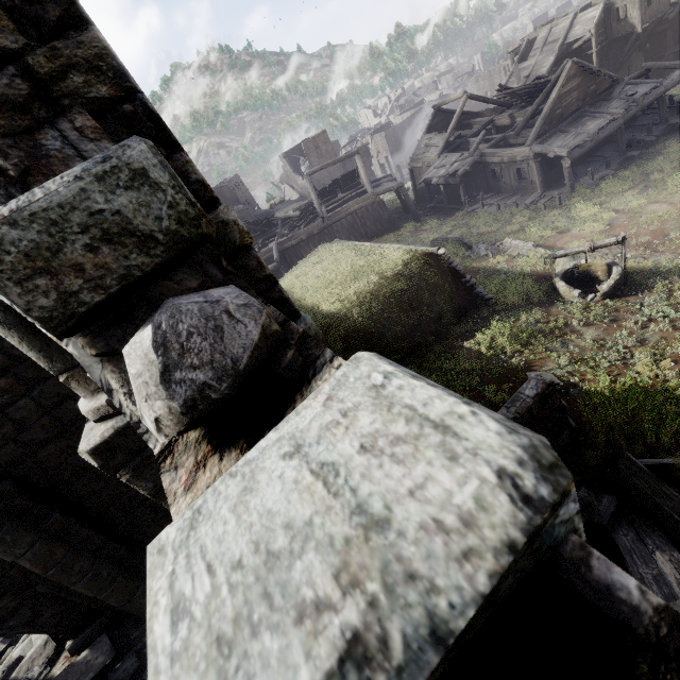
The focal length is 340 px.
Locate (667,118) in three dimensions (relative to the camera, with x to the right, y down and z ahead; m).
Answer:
(21.78, -14.72, 22.59)

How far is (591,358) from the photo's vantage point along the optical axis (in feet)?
31.9

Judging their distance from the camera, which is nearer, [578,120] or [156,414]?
[156,414]

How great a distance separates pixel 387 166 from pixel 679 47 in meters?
39.3

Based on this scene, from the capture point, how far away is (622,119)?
21.1 meters

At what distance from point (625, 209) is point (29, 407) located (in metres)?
24.3

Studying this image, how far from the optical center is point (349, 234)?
29141 millimetres

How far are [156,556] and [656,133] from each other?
33.4m

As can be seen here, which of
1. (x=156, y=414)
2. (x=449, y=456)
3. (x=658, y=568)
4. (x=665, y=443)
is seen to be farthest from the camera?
(x=665, y=443)

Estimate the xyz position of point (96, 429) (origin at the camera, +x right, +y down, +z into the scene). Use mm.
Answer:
(-1792, 660, 2498)

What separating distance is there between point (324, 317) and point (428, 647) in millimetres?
12441

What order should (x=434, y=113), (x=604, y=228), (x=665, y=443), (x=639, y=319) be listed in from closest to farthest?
1. (x=665, y=443)
2. (x=639, y=319)
3. (x=604, y=228)
4. (x=434, y=113)

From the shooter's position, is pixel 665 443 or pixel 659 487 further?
pixel 665 443

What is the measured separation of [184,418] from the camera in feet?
3.82

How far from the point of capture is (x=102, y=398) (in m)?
2.41

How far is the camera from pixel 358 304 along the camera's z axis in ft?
40.9

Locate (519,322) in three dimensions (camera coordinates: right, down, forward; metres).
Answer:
(6.04, -0.59, 11.47)

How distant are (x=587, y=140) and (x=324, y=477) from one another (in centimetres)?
2816

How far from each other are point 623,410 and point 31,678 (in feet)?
46.1

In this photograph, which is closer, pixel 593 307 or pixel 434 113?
pixel 593 307

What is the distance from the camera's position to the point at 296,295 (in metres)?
14.9

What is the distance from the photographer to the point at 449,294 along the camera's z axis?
42.9 feet

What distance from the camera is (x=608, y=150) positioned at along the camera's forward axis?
77.5 ft
